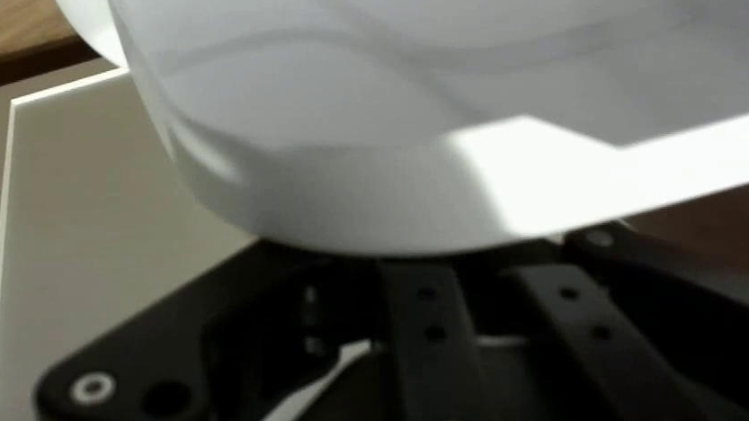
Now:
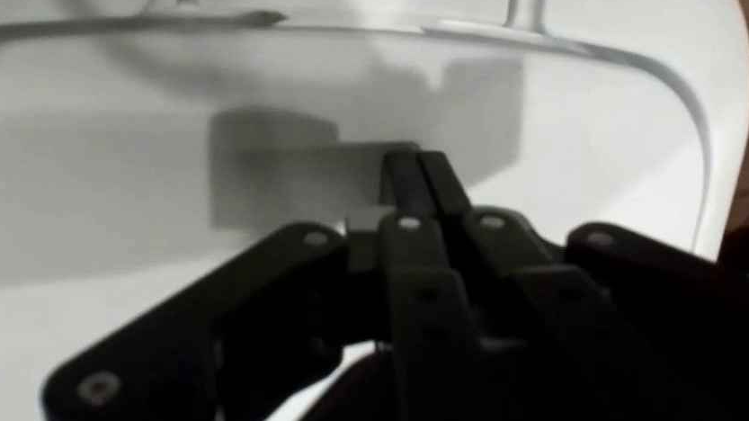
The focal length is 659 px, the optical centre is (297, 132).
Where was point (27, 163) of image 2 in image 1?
out of view
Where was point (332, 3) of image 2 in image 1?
out of view
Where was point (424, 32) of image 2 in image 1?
out of view
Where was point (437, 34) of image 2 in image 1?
out of view
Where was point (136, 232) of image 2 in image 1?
out of view
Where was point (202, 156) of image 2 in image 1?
out of view
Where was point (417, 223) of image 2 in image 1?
on the gripper
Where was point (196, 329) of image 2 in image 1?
on the gripper
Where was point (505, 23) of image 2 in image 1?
out of view
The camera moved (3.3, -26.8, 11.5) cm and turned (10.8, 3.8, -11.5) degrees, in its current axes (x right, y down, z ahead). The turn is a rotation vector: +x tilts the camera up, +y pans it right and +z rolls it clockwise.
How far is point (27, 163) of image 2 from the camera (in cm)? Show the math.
Same point in image 1: out of view, so can't triangulate
Estimated depth ≈ 15.6 cm
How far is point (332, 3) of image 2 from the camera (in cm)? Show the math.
Same point in image 1: out of view, so can't triangulate
Estimated depth ≈ 16.6 cm
